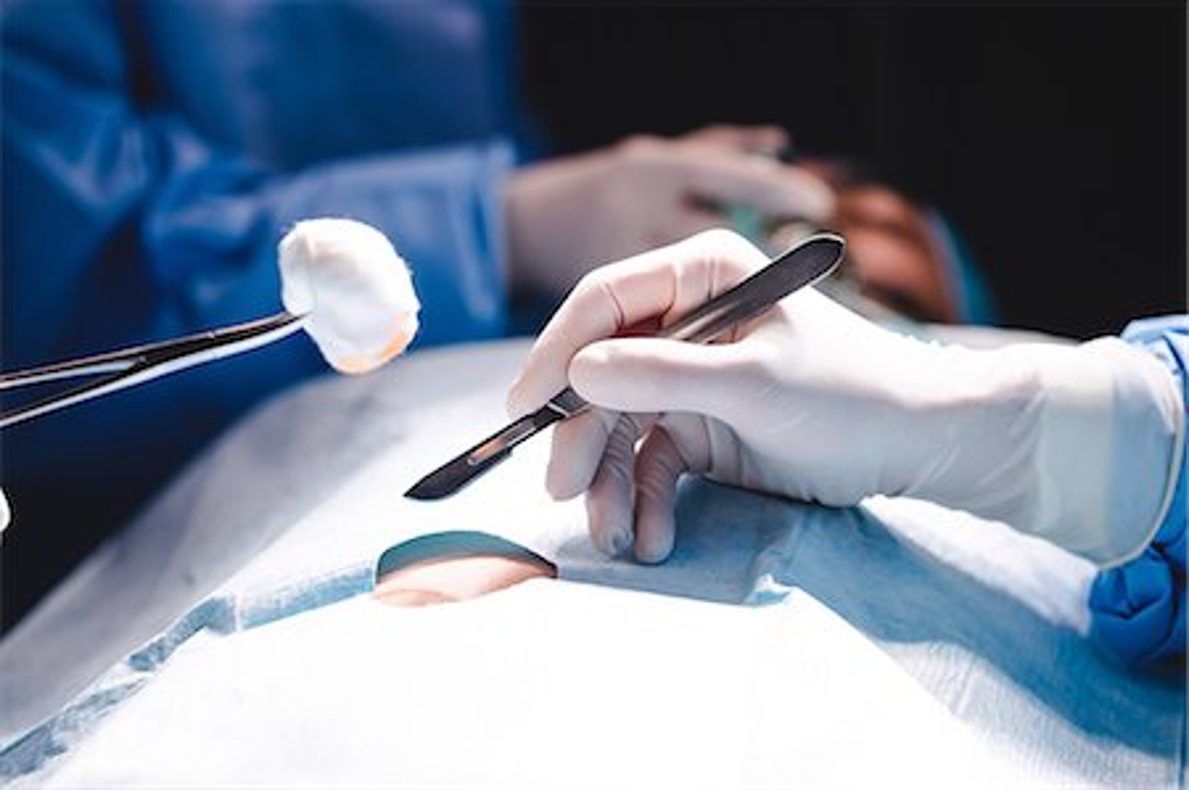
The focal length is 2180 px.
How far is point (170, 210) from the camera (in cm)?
97.9
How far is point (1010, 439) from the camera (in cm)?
70.0
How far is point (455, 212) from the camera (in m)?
0.996
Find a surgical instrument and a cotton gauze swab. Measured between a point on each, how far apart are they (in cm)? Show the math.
Surgical instrument: at (685, 328), depth ~ 67.6 cm
Cotton gauze swab: at (350, 291), depth ~ 60.5 cm
Gap in the image plane ~ 9.6 cm
Depth gap = 67.6 - 60.5 = 7.1 cm
Straight-line distance = sqrt(gap in the image plane**2 + depth gap**2) = sqrt(9.6**2 + 7.1**2) = 11.9 cm
